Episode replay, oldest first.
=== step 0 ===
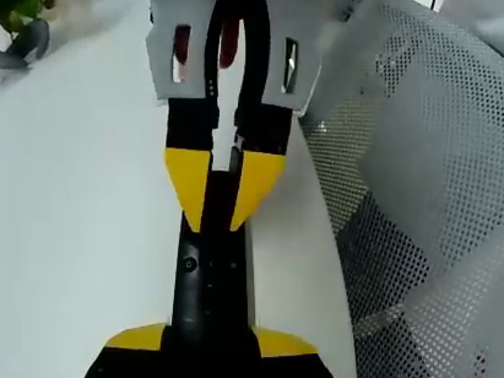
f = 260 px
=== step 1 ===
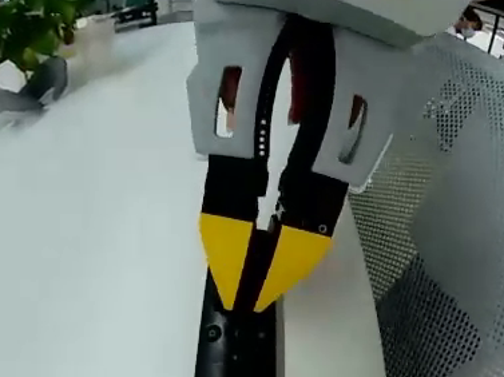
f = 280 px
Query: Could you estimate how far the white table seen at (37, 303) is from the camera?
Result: 0.139 meters
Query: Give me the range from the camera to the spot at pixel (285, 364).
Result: 0.123 meters
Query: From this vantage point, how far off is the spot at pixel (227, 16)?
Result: 0.090 meters
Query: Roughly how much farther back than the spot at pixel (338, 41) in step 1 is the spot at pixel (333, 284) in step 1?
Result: 0.068 meters
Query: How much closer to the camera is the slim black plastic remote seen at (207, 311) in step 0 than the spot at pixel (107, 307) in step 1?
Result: 0.029 meters
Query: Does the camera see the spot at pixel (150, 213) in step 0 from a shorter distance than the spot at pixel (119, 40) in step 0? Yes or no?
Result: Yes
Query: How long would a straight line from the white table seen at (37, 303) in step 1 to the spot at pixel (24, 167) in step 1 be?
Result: 0.214 meters
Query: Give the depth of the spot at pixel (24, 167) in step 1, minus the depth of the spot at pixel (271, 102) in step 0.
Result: 0.151 meters
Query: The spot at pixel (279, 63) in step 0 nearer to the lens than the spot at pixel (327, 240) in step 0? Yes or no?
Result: Yes
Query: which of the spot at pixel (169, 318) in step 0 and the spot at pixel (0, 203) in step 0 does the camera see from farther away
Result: The spot at pixel (0, 203) in step 0
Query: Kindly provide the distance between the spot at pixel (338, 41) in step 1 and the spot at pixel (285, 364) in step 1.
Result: 0.148 meters
